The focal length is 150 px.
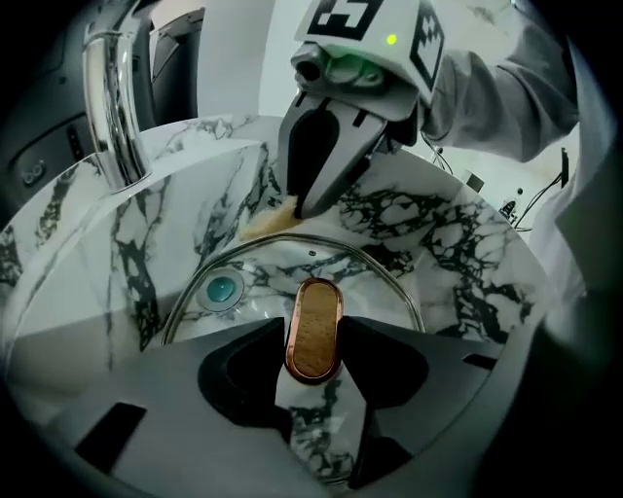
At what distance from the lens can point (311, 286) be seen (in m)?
0.110

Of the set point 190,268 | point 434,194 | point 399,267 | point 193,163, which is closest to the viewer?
point 193,163

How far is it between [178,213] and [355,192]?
0.247 meters

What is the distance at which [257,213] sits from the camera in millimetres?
277

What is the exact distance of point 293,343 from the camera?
8.5 cm

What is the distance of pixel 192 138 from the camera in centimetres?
14.9

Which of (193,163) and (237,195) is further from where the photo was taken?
(237,195)

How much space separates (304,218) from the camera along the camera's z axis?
5.33 inches

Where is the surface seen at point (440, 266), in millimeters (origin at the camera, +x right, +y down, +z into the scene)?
(193, 30, 176)

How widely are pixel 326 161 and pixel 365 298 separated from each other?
0.569ft

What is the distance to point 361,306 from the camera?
18.1 cm

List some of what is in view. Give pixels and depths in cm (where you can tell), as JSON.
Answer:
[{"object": "handle", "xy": [311, 332], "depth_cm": 9.1}, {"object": "faucet", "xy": [110, 108]}, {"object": "teal drain", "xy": [221, 289], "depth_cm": 16.7}]

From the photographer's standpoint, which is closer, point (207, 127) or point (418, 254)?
point (207, 127)

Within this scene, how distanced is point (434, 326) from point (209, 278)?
305 millimetres

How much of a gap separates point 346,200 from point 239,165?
0.179 metres

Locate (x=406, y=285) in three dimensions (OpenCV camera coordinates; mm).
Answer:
(159, 64, 216)

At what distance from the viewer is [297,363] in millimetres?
77

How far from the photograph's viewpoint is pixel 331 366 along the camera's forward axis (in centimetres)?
7.7
